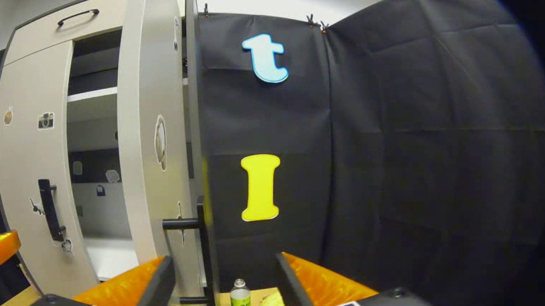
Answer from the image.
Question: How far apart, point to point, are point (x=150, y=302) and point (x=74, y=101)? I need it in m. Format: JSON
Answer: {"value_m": 0.419}

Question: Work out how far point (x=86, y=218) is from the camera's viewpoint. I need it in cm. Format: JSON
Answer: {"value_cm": 45.8}

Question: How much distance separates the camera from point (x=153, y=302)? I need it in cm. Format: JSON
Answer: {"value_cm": 6.7}

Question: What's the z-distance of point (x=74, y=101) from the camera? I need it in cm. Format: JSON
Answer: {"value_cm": 25.9}

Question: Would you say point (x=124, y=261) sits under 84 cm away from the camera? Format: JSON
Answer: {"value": true}

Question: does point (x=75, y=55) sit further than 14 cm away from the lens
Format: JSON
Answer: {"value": true}

